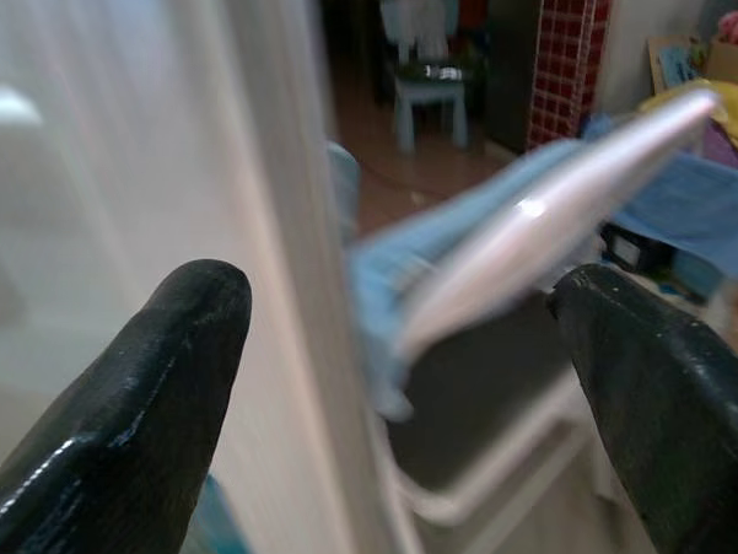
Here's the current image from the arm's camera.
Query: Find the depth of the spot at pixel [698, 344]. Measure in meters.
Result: I'd estimate 0.068 m.
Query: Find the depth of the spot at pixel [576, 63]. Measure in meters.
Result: I'd estimate 1.203 m.
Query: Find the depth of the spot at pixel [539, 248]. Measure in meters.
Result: I'd estimate 0.319 m.
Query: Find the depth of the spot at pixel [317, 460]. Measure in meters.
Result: I'd estimate 0.392 m.
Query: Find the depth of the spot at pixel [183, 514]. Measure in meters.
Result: I'd estimate 0.073 m.
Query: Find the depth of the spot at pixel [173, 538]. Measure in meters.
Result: I'd estimate 0.071 m.
